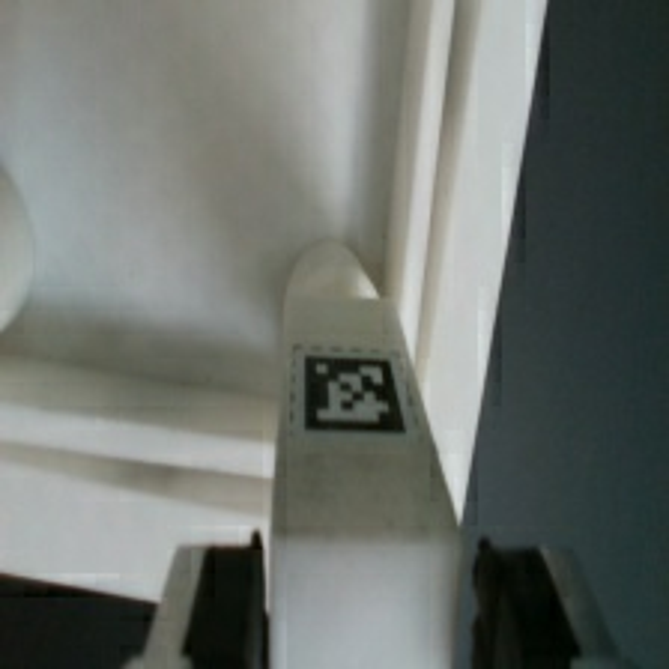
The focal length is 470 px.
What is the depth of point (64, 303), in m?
0.158
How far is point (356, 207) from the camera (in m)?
0.171
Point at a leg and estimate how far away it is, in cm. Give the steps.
Location: (359, 419)
Edge pixels: (279, 456), (434, 456)
Span in the image = 434 − 279 = 155 px
Real span ≈ 2.9 cm
Distance from the camera = focal length × real span ÷ span in the image = 470 × 2.9 ÷ 155 = 8.8 cm
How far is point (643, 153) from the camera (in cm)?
18.8
